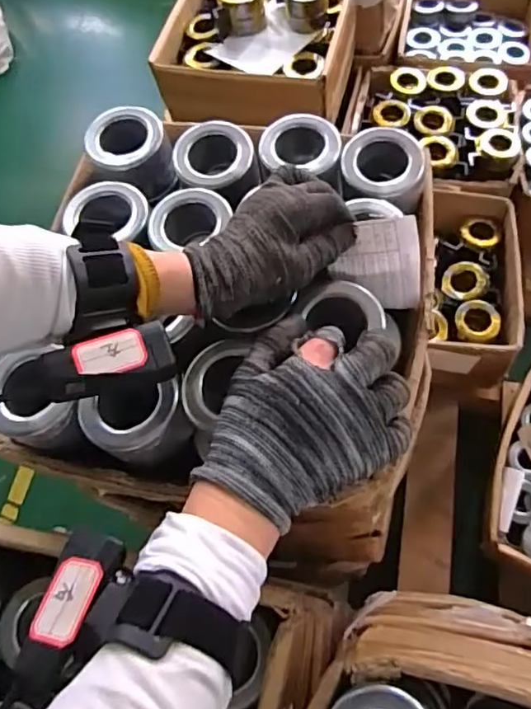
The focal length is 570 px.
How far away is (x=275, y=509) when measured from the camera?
1.095ft

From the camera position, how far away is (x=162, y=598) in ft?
0.934

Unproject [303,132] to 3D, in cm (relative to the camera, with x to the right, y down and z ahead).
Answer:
(3.6, -19.7, 47.3)

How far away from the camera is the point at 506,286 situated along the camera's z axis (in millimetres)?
977

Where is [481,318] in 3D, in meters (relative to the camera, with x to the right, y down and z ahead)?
(0.397, -0.073, 0.992)

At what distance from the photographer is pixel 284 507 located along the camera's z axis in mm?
340

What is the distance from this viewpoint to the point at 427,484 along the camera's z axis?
1039 millimetres

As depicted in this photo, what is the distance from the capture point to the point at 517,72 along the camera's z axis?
114.8 centimetres

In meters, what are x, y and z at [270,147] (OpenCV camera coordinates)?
(0.007, -0.183, 0.475)

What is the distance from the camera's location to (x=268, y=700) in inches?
15.12

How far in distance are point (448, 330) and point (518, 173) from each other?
1.161 ft

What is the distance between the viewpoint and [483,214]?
3.400 ft

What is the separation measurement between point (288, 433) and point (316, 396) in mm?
26

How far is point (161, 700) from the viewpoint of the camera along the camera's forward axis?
25.8cm

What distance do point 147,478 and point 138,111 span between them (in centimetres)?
31.9

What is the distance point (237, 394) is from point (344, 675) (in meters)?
0.181

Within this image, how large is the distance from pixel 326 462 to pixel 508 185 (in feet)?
2.965
